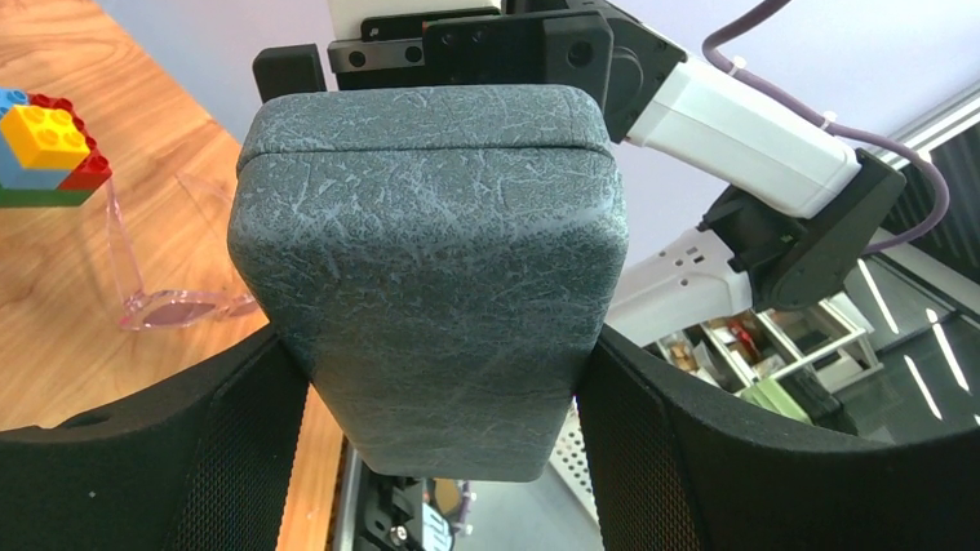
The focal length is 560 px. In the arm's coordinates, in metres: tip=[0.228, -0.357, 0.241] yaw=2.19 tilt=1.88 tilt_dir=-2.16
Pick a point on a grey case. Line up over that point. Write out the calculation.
Grey case: pixel (426, 235)
Where the gripper would land: below the image
Error right in the image ≈ -0.034 m
Error up in the image ≈ -0.051 m, ignoring height (the point only appears above the landing spot because of the viewpoint)
Image right, in the arm's axes = (cos(yaw), sin(yaw)) = (cos(2.19), sin(2.19)) = (-0.580, 0.814)
Image up, in the arm's axes = (-sin(yaw), cos(yaw)) = (-0.814, -0.580)
Move = error right × image right + error up × image up = -0.034 × (-0.580, 0.814) + (-0.051) × (-0.814, -0.580) = (0.061, 0.002) m
Target = tip + move = (0.228, -0.357) + (0.061, 0.002) = (0.289, -0.355) m
Length of the move = √(0.061² + 0.002²) = 0.061 m
Lined up already (within 0.02 m)? 0.061 ≥ 0.02, so no
